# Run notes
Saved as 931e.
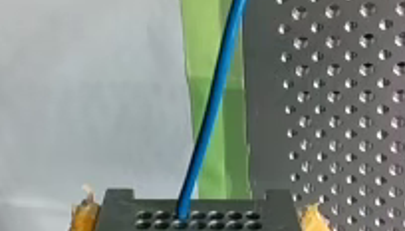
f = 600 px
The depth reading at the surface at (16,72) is 0.466 m.
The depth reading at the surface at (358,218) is 0.451 m.
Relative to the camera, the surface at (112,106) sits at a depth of 0.460 m.
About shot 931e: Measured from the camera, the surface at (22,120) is 0.499 m away.
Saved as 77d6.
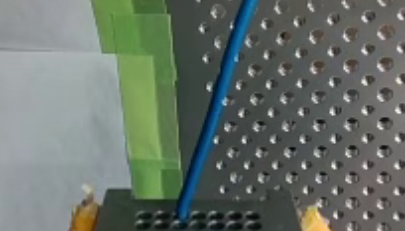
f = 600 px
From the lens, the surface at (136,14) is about 0.393 m away.
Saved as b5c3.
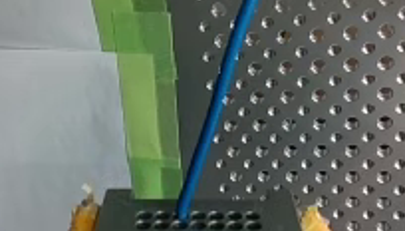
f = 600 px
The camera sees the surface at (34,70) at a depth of 0.429 m.
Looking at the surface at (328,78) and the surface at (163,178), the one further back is the surface at (163,178).
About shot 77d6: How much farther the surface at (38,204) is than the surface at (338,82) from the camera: 0.107 m.
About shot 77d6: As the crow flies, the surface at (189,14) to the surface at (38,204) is 0.215 m.
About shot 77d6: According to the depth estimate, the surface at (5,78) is 0.438 m from the camera.
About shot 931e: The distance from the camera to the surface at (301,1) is 0.368 m.
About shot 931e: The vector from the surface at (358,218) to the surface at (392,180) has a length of 0.044 m.
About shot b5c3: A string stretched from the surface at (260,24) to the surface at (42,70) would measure 0.161 m.
